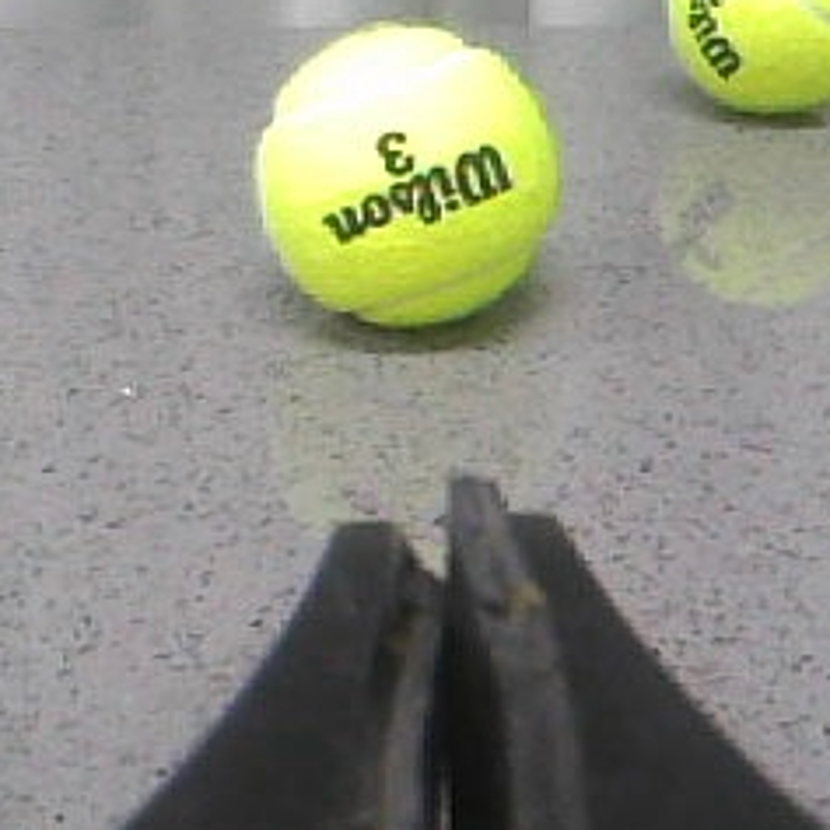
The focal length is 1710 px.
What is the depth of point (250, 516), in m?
0.325
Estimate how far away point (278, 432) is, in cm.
35.7
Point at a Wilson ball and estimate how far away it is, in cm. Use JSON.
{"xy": [407, 159], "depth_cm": 37.3}
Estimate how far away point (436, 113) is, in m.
0.377
